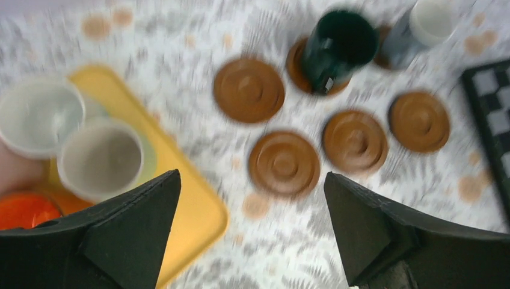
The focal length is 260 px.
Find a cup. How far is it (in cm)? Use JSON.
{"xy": [342, 43], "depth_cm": 39.9}
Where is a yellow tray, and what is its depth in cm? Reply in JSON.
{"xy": [201, 220], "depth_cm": 36.5}
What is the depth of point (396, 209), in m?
0.09
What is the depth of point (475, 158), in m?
0.45
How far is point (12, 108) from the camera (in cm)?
27.2
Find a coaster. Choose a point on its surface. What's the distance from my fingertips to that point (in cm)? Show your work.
Where the fingertips would meet: pixel (252, 180), depth ≈ 14.9 cm
Coaster: pixel (248, 85), depth ≈ 39.6 cm
Ahead = object depth - fingertip depth = 39.6 - 14.9 = 24.7 cm
Right of the fingertips ≈ -0.9 cm
Down from the fingertips ≈ -11.3 cm
Straight-line distance = sqrt(ahead^2 + right^2 + down^2) = sqrt(24.7^2 + (-0.9)^2 + (-11.3)^2) = 27.2 cm
